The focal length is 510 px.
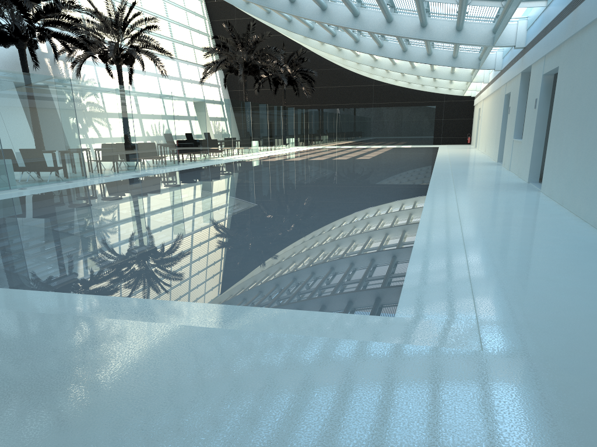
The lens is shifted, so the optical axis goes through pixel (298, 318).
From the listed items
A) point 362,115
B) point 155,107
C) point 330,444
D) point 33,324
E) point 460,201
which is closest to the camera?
point 330,444

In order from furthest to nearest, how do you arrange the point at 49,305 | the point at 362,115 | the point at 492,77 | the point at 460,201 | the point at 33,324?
the point at 362,115
the point at 492,77
the point at 460,201
the point at 49,305
the point at 33,324

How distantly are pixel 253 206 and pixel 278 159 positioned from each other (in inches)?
617

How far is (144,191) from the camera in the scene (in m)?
11.7

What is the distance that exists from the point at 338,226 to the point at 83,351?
4.71 meters

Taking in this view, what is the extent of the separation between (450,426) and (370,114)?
3827 cm

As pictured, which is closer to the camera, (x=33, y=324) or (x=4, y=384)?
(x=4, y=384)

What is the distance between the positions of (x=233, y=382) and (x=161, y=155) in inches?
700

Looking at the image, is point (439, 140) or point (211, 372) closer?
point (211, 372)

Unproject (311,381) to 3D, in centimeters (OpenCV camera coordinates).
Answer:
(7, 33, 266)

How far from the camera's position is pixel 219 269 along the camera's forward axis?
16.5ft

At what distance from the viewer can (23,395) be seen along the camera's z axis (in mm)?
2566

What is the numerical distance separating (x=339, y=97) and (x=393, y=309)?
1513 inches

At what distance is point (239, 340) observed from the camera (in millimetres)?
3197

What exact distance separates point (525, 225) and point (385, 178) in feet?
24.9

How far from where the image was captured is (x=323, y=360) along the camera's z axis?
289cm

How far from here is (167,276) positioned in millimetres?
4810

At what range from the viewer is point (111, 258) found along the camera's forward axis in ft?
18.2

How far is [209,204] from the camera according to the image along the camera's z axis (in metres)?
9.45

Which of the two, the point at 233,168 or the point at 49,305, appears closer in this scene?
the point at 49,305

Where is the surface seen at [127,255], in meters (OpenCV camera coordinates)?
(-1.90, -0.69, 5.63)

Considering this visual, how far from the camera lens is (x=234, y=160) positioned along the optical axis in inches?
902

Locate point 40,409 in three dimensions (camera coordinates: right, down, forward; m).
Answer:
(-1.24, 0.44, 2.43)
